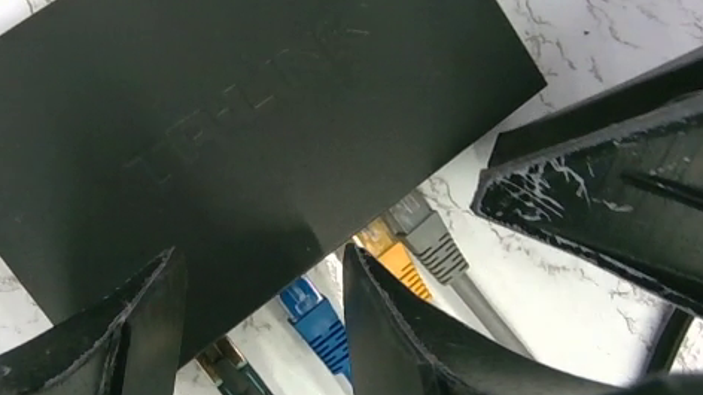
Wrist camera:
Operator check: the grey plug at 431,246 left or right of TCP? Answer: Right, judging by the image.
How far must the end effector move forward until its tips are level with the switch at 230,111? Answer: Roughly 3.8cm.
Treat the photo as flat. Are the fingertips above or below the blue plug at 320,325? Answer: The fingertips appear above the blue plug at 320,325 in the photo.
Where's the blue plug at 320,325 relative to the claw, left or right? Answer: The answer is right.
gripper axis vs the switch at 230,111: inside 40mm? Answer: yep
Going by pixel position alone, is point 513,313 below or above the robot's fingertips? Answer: Point 513,313 appears below the robot's fingertips in the photo.
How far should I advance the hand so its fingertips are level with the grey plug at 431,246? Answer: Still 2.1cm.
